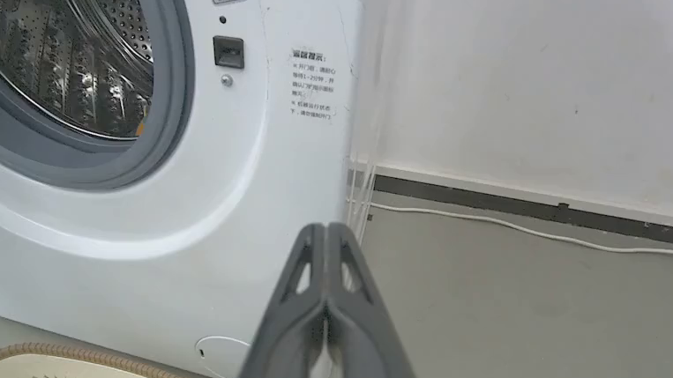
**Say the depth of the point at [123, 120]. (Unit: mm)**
513 millimeters

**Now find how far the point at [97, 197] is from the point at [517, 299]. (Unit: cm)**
69.3 centimeters

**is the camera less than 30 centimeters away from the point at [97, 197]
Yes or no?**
no

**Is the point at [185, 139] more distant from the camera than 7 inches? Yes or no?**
yes

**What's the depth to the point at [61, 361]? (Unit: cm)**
47.0 centimeters

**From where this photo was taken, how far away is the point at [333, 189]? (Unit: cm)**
34.8 centimeters

